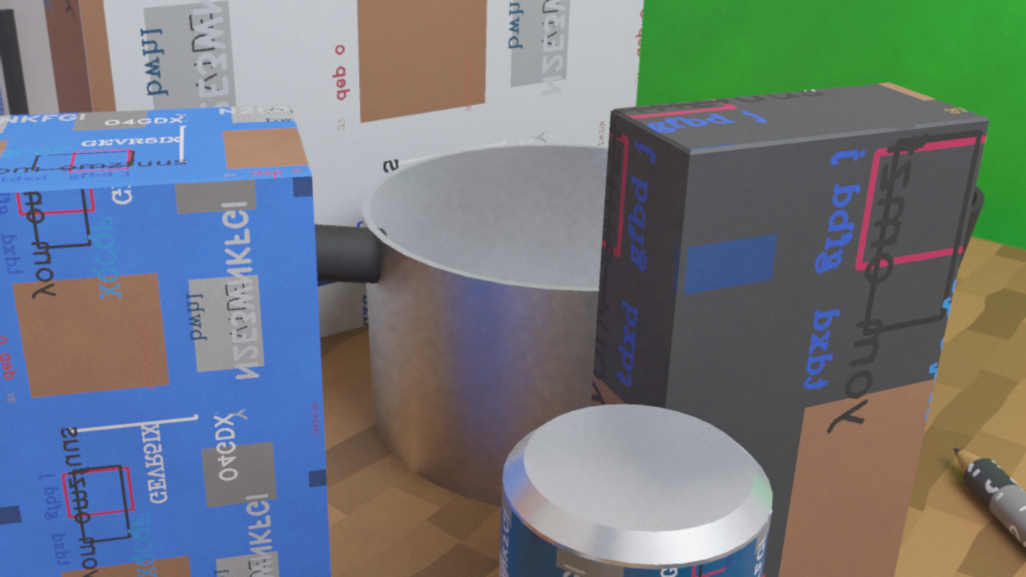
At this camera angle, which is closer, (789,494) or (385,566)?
(789,494)

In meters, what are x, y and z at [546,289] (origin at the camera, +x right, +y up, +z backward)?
(0.011, 0.000, -0.391)

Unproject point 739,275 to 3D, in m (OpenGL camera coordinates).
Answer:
(0.053, 0.003, -0.268)

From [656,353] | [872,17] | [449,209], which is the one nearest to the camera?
[656,353]

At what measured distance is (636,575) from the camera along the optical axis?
20.1cm

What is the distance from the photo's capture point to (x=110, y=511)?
0.30 meters

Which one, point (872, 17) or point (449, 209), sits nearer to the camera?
point (449, 209)

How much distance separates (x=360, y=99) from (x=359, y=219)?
5.9cm

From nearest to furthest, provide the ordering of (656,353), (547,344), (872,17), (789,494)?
1. (656,353)
2. (789,494)
3. (547,344)
4. (872,17)

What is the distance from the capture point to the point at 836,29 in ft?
2.56

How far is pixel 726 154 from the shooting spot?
25.2 centimetres

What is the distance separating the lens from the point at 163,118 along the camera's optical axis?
0.32m

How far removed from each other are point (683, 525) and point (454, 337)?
216mm

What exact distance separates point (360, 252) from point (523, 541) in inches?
9.13

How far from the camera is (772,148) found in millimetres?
257

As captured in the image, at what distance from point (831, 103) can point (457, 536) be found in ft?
0.71

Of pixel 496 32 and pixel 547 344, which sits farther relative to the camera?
pixel 496 32

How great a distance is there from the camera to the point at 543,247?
0.56 metres

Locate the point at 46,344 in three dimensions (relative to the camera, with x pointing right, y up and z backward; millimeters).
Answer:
(-114, -14, -278)

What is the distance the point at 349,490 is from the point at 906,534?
0.21 m

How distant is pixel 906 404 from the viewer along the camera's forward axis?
310 mm

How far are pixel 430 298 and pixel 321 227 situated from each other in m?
0.05

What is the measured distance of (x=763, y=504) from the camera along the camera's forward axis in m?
0.22
